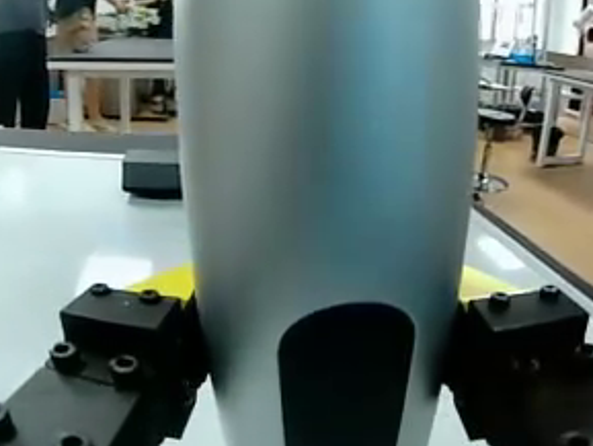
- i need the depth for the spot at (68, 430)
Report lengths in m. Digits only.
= 0.06
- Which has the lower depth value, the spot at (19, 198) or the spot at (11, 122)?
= spot at (19, 198)
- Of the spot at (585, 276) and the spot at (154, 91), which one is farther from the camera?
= spot at (154, 91)
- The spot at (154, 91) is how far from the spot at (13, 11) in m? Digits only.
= 2.50
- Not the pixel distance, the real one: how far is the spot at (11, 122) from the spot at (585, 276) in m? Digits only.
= 2.77
